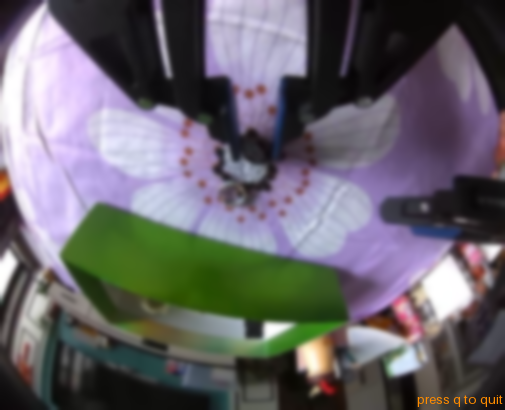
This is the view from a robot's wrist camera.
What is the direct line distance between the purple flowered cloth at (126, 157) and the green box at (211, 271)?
From the purple flowered cloth at (126, 157) to the green box at (211, 271) it is 11.7 cm.
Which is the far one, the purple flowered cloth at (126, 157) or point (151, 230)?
From the camera's viewpoint, the farther of the purple flowered cloth at (126, 157) and point (151, 230) is point (151, 230).
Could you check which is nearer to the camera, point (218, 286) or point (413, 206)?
Comparing how far point (218, 286) and point (413, 206) are from the camera, the nearer is point (413, 206).
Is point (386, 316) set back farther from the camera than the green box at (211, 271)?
Yes.
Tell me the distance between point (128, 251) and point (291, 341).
The straight-line distance between point (128, 251) and point (291, 341) is 24.3 cm.
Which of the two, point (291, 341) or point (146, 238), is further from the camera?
Of point (291, 341) and point (146, 238), the more distant from the viewpoint is point (291, 341).
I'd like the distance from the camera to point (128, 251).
Seen from the camera, point (128, 251) lies at a depth of 13.0 cm.
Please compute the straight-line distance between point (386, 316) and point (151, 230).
Point (386, 316) and point (151, 230) are 54.5 cm apart.
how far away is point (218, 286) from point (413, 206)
The Euclidean distance from point (413, 206) to point (218, 286) measures 14.9 cm.
